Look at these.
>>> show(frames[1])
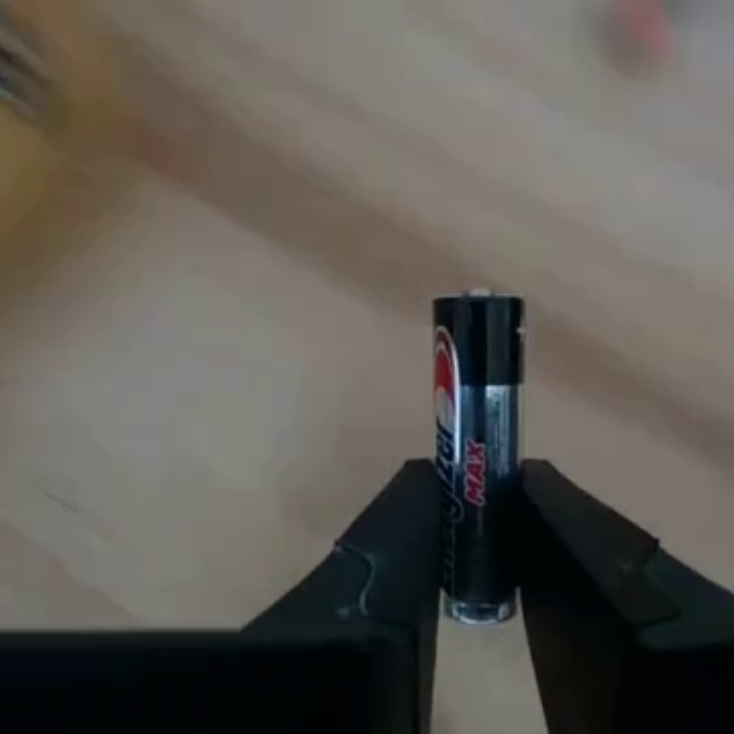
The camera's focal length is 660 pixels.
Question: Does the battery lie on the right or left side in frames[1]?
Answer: right

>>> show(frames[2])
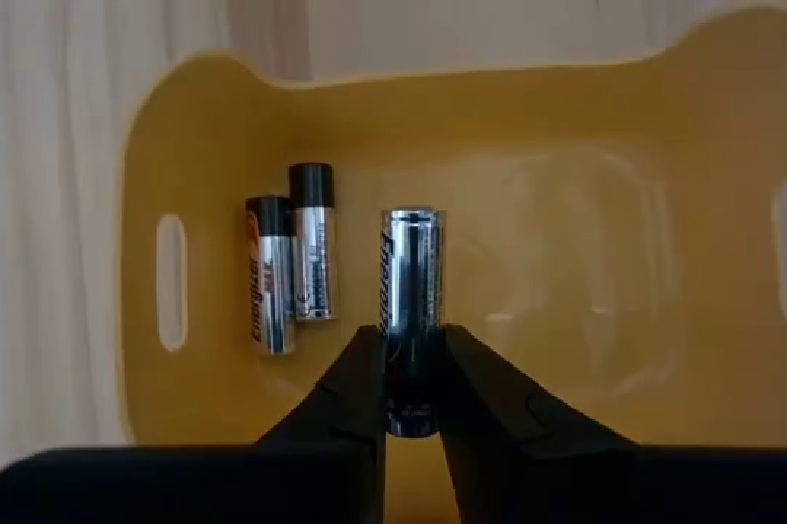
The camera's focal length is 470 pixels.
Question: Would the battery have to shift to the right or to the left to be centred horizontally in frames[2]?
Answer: right

